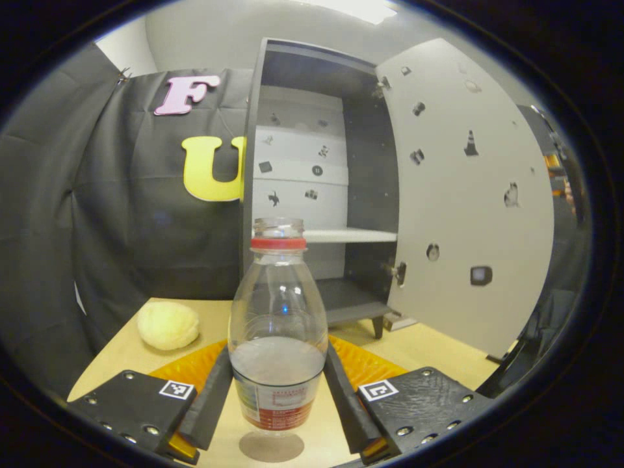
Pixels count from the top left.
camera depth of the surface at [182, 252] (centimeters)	69.1
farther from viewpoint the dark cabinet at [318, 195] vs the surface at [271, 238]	dark cabinet at [318, 195]
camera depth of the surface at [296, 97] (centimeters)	67.8
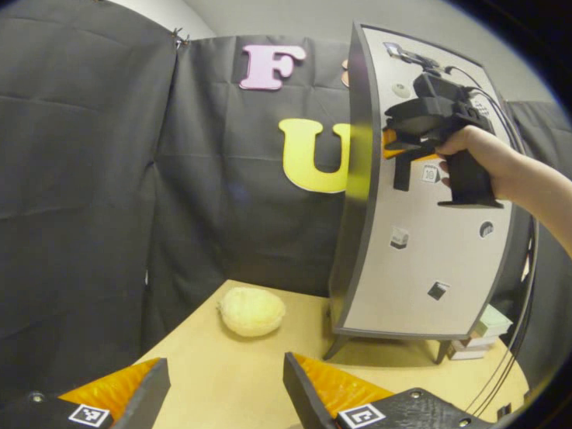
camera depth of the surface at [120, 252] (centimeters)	78.9
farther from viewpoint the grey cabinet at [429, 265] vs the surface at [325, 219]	surface at [325, 219]
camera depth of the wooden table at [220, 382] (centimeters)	41.4
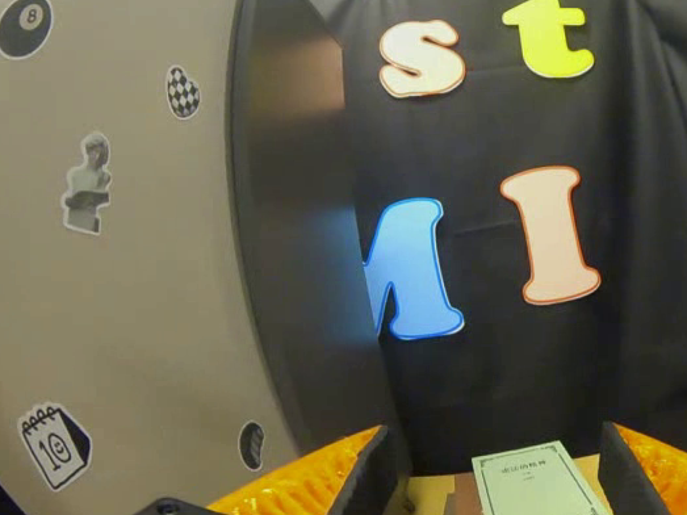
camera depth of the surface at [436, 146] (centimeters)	83.0
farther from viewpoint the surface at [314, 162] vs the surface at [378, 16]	surface at [378, 16]
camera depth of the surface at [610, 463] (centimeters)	10.8
